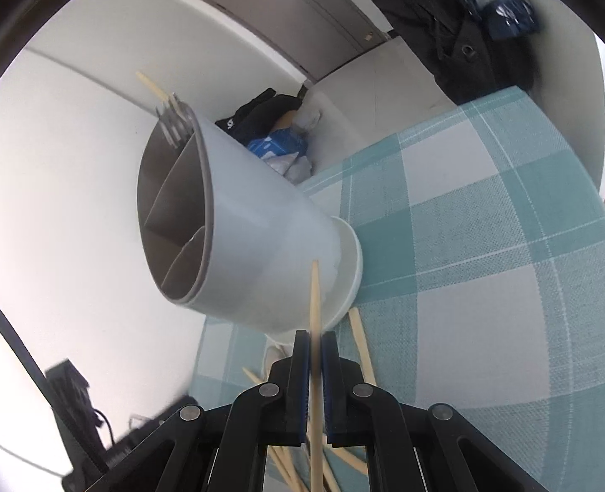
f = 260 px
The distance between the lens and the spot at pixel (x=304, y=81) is 210.2 centimetres.
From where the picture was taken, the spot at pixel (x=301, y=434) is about 6.0 centimetres away.
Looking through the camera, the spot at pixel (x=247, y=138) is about 113.1 centimetres away.
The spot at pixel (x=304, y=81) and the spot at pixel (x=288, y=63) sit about 25.1 centimetres from each other.
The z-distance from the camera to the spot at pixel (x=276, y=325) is 16.3 centimetres.
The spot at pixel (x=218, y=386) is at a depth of 24.7 centimetres.
